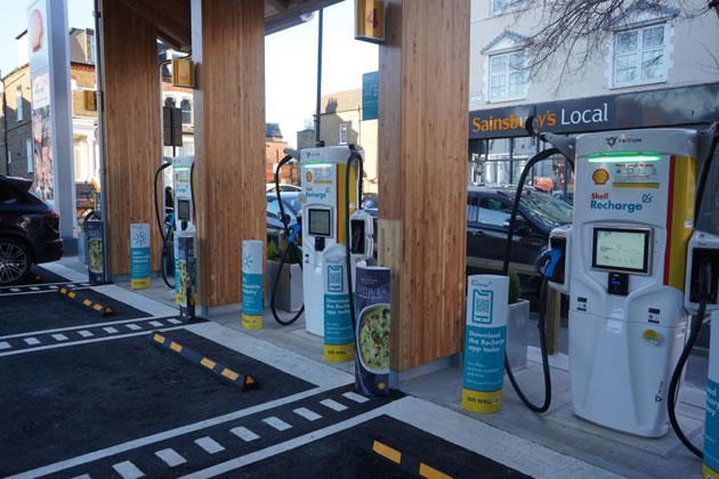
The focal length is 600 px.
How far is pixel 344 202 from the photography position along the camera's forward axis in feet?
20.8

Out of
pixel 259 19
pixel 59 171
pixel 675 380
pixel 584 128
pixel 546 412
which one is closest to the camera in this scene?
pixel 675 380

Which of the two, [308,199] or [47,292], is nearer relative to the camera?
[308,199]

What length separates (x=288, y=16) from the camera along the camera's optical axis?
869cm

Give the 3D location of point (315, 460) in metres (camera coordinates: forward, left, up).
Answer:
(3.71, 0.27, -1.36)

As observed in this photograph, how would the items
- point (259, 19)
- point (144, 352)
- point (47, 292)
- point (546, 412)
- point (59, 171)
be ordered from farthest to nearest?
point (59, 171) → point (47, 292) → point (259, 19) → point (144, 352) → point (546, 412)

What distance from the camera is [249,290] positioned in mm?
6863

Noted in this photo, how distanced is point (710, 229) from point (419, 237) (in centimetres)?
936

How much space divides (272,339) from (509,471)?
139 inches

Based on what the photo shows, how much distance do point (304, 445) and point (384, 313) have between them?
1238 mm

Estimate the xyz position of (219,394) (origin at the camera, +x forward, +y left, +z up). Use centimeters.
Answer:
(486, 113, -125)

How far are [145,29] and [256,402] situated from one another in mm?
7828

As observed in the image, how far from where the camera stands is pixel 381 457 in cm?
370

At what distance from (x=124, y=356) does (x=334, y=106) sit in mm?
31159

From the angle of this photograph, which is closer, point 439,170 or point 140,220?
point 439,170

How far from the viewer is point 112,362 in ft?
18.7

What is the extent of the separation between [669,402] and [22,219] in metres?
9.47

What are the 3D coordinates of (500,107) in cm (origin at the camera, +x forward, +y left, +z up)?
(1872, -438, 409)

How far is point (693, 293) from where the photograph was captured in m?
3.73

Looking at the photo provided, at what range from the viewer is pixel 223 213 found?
7660mm

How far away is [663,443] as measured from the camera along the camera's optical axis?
396 cm

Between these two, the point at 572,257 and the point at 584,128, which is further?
the point at 584,128

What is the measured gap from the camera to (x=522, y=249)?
27.5 feet
